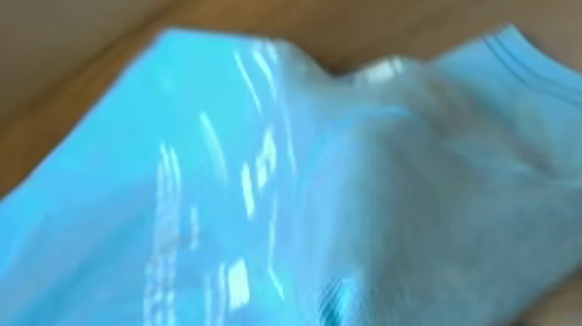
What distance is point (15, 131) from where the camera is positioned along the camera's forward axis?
31.37 inches

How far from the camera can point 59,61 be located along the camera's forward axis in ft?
2.38

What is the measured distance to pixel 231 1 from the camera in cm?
65.5

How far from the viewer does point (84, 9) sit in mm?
660

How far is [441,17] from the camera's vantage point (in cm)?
53.7
